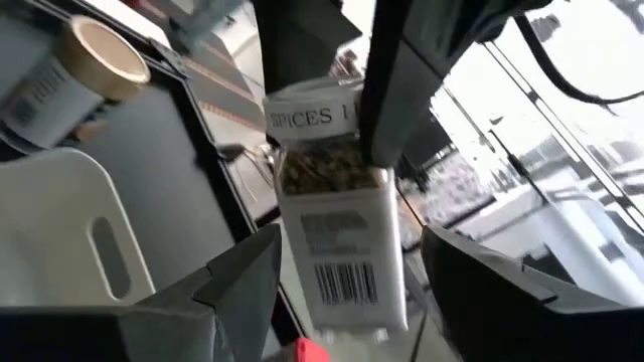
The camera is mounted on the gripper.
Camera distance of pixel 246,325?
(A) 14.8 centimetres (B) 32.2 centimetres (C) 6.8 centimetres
C

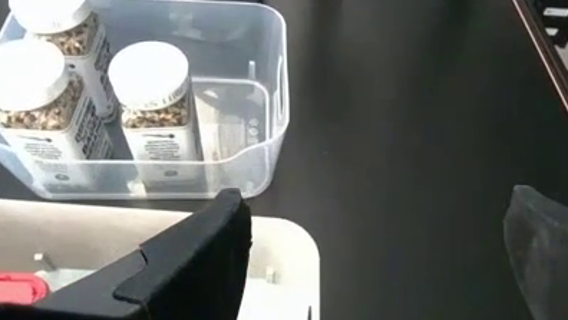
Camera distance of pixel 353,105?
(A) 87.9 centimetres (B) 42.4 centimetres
B

